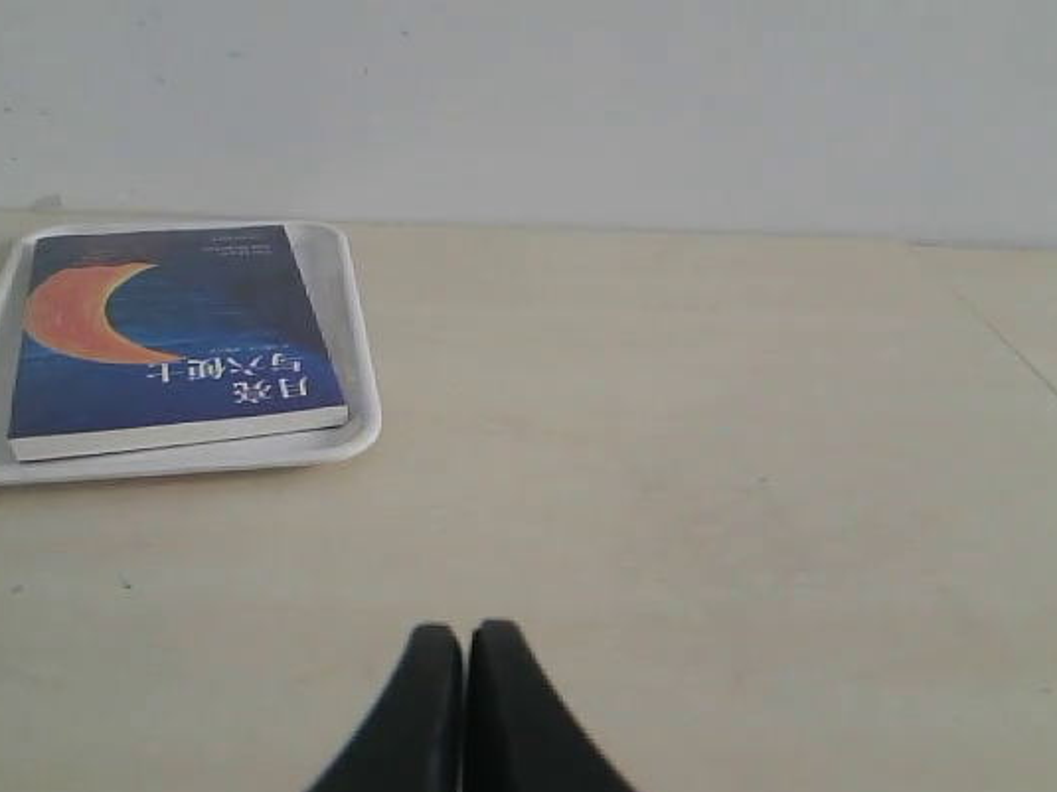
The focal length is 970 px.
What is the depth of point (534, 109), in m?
0.636
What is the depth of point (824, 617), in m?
0.388
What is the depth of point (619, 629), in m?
0.375
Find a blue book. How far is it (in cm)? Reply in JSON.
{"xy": [168, 336], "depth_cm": 50.3}
